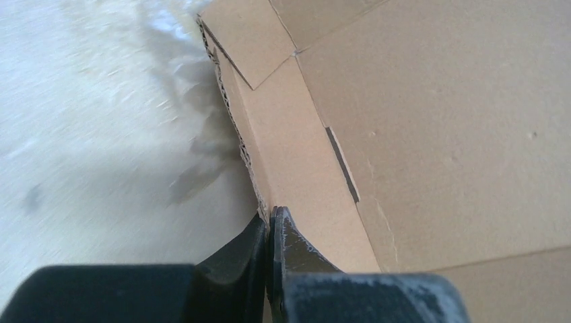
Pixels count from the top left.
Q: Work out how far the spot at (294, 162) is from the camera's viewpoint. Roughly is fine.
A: around 18cm
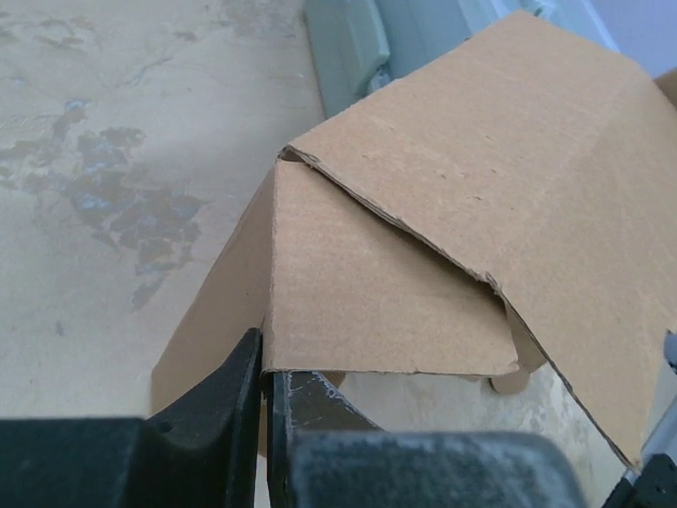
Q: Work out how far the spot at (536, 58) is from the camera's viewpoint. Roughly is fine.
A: around 20cm
